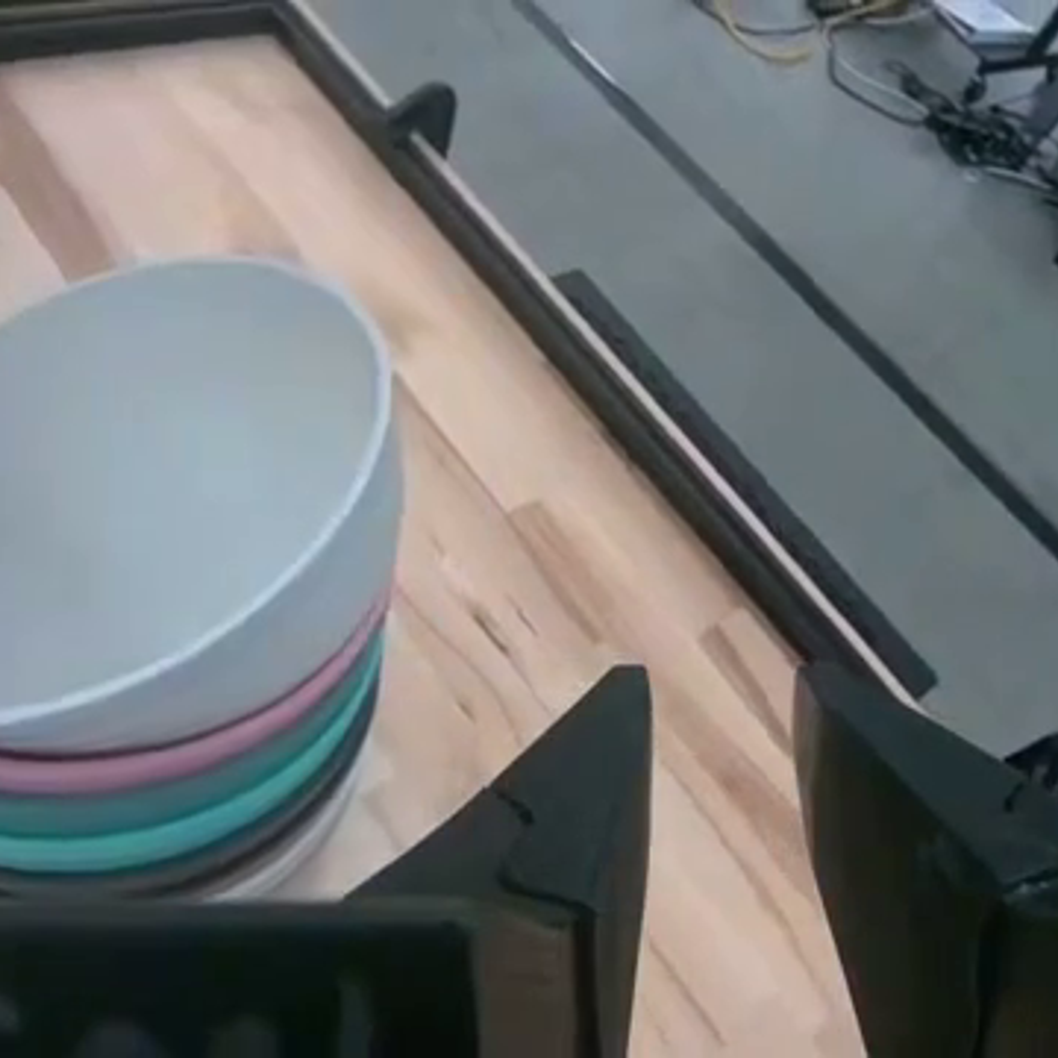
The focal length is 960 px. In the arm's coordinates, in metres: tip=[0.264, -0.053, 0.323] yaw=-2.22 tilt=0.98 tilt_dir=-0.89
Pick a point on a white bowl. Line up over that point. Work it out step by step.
White bowl: at (98, 504)
Going straight down, the gripper lands at: (368, 1021)
Error right in the picture: about -0.117 m
Error up in the picture: about 0.117 m
Picture right, in the arm's axes = (cos(yaw), sin(yaw)) = (cos(-2.22), sin(-2.22)) = (-0.605, -0.797)
Picture up, in the arm's axes = (-sin(yaw), cos(yaw)) = (0.797, -0.605)
Move = error right * picture right + error up * picture up = -0.117 * (-0.605, -0.797) + 0.117 * (0.797, -0.605) = (0.164, 0.022) m
Target = tip + move = (0.264, -0.053) + (0.164, 0.022) = (0.428, -0.031) m
Length of the move = sqrt(0.164^2 + 0.022^2) = 0.165 m
Lined up before the move (within 0.02 m)? 0.165 >= 0.02, so no
